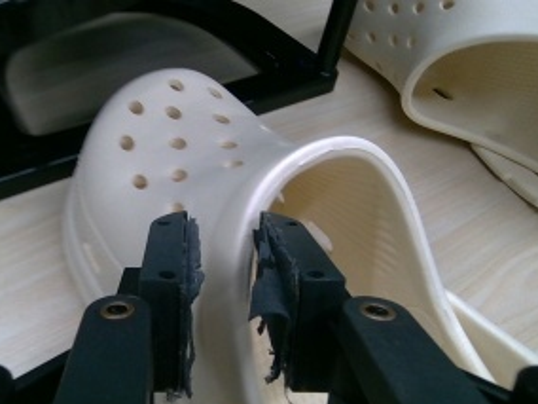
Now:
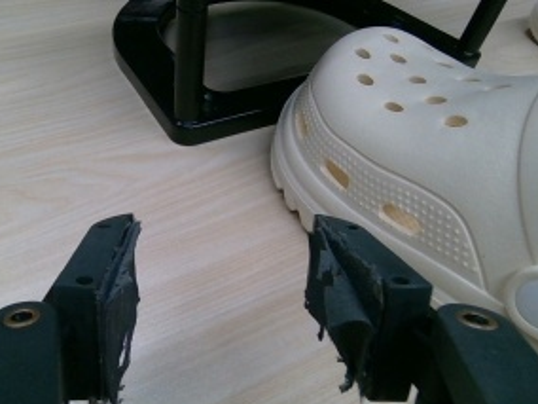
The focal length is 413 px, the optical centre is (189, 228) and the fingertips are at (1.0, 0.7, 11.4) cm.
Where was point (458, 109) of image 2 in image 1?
[184, 194]
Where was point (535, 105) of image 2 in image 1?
[231, 201]
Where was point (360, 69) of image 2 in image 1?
[127, 129]
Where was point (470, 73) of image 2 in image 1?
[238, 132]
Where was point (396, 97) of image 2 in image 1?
[147, 168]
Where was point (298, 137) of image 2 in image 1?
[73, 207]
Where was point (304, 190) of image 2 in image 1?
[74, 265]
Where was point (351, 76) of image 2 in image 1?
[115, 139]
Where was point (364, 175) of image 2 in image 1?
[107, 261]
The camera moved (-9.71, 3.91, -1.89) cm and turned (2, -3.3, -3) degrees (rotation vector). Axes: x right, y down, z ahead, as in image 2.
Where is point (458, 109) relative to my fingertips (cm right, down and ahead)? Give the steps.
Same point in image 1: (184, 194)
Lens distortion: small
With the camera's turn undone = (184, 194) rotated by (-2, 3.3, 3) degrees = (209, 209)
Disparity in x = 209 - 458 = -249 px
Pixels from centre = 209 - 189 = 20 px
Depth = (focal length * move right - pixels from centre * move ahead) / disparity = (413 * (-9.71) - 20 * (-1.89)) / (-249) = (-4010.23 - (-37.8)) / (-249) = -3972.43 / (-249) = 16.0 cm
Right of the camera = (x - centre x) * depth / focal length = (458 - 189) * 16.0 / 413 = 10.4 cm
Down from the camera = (y - centre y) * depth / focal length = (109 - 228) * 16.0 / 413 = -4.6 cm
Offset = (right, down, depth) - fingertips = (10.4, -4.6, 16.0) - (1.0, 0.7, 11.4) = (9.4, -5.3, 4.6) cm
Is that point where the fingertips would close? no
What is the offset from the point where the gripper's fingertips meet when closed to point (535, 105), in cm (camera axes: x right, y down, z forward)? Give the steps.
Same point in image 1: (231, 201)
Lens distortion: small
With the camera's turn undone = (231, 201) rotated by (-2, 3.3, 3) degrees = (256, 218)
Disparity in x = 256 - 535 = -279 px
Pixels from centre = 256 - 189 = 67 px
Depth = (focal length * move right - pixels from centre * move ahead) / disparity = (413 * (-9.71) - 67 * (-1.89)) / (-279) = (-4010.23 - (-126.63)) / (-279) = -3883.6 / (-279) = 13.9 cm
Right of the camera: about 11.8 cm
Down from the camera: about -4.2 cm
Offset = (right, down, depth) - fingertips = (11.8, -4.2, 13.9) - (1.0, 0.7, 11.4) = (10.8, -4.9, 2.5) cm
Is that point where the fingertips would close? no
